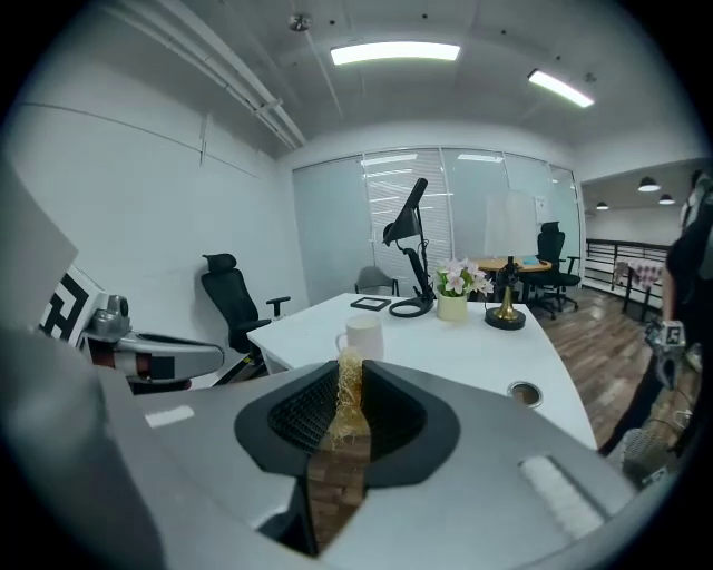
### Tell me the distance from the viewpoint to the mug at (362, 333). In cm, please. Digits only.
34.3

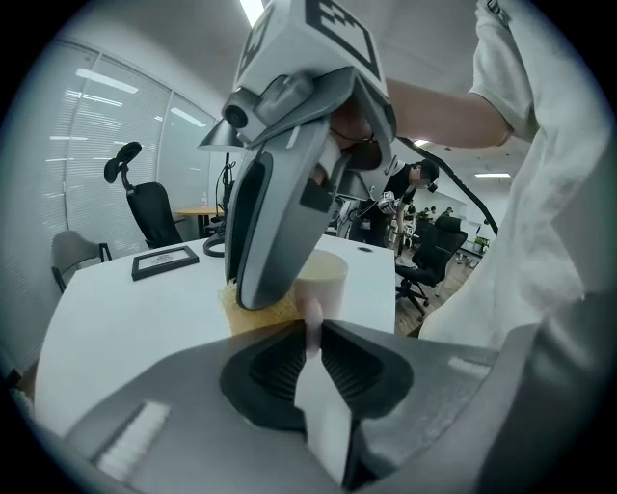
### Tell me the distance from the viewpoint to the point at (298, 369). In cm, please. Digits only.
6.7

